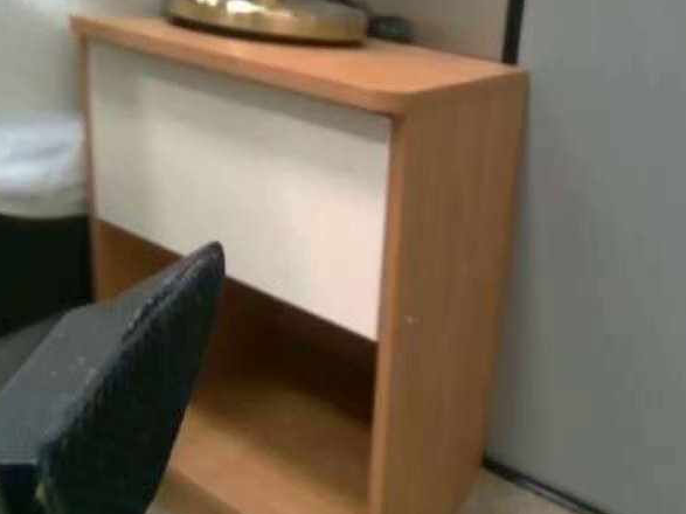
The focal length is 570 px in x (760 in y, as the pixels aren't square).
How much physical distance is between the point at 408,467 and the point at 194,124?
27.6 cm

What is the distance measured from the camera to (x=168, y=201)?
509 millimetres

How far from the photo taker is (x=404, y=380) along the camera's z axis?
1.440 ft

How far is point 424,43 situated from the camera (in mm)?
620

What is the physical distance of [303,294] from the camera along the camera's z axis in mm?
451

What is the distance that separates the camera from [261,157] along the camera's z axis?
442mm

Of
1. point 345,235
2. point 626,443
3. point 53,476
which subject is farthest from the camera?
point 626,443

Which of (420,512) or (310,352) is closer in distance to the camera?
(420,512)

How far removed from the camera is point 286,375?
2.357ft

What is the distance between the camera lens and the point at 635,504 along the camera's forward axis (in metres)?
0.59

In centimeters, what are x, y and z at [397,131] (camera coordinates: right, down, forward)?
(3.7, -6.2, 37.3)

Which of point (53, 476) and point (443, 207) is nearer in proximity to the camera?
point (53, 476)

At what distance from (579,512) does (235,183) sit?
1.554ft

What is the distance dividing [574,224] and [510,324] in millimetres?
116

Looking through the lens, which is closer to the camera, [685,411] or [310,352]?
[685,411]

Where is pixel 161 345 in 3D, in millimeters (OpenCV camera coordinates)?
(-29, 11, 98)

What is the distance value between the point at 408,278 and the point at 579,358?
28.1cm

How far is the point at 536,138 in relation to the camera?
0.56m

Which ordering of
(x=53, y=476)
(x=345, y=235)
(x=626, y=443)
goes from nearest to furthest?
(x=53, y=476) → (x=345, y=235) → (x=626, y=443)

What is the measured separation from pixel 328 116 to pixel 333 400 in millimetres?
350

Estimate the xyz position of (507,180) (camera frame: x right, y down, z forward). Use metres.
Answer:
(0.166, -0.058, 0.554)

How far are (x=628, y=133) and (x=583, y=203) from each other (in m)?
0.07

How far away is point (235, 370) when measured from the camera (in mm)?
717
